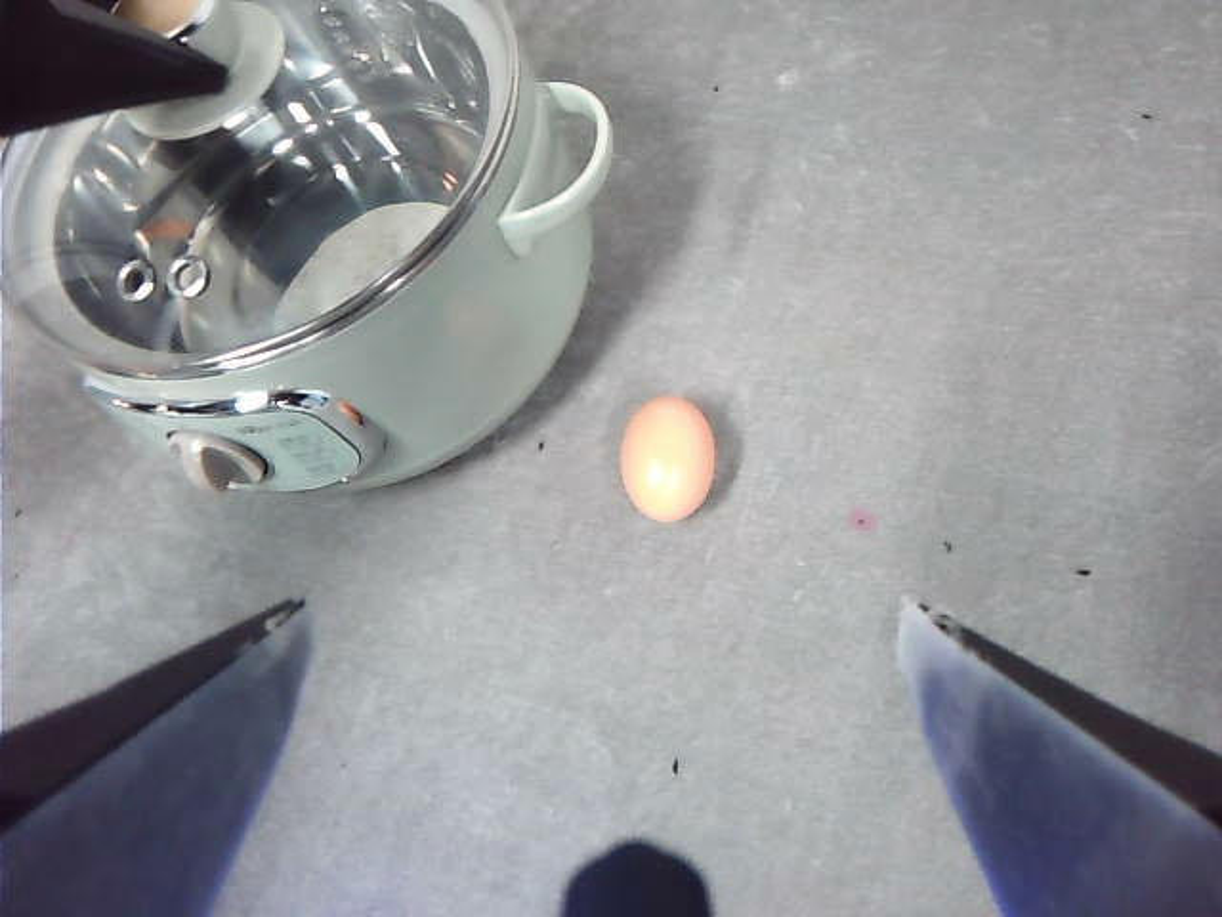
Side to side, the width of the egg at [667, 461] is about 4 cm.
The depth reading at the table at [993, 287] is 41 cm.
